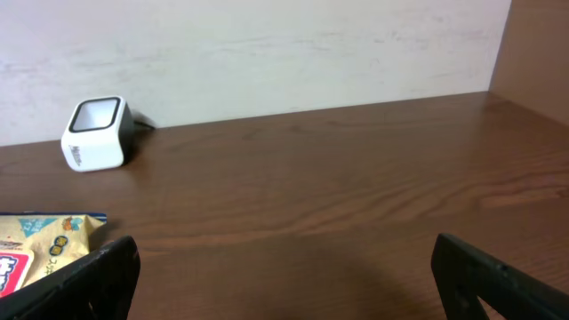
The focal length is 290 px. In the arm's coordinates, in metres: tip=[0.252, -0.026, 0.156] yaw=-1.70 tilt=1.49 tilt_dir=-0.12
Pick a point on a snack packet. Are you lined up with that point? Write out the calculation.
Snack packet: at (44, 238)
Where the gripper would land if lowered vertically: below the image
Offset right in the image ≈ -0.247 m
Offset up in the image ≈ 0.138 m
Image right, in the arm's axes = (cos(yaw), sin(yaw)) = (cos(-1.70), sin(-1.70)) = (-0.129, -0.992)
Image up, in the arm's axes = (-sin(yaw), cos(yaw)) = (0.992, -0.129)
Move = offset right * image right + offset up * image up = -0.247 * (-0.129, -0.992) + 0.138 * (0.992, -0.129) = (0.169, 0.227) m
Target = tip + move = (0.252, -0.026) + (0.169, 0.227) = (0.421, 0.201) m
Distance to move = sqrt(0.169^2 + 0.227^2) = 0.283 m
Lined up (within 0.02 m)? 0.283 >= 0.02, so no
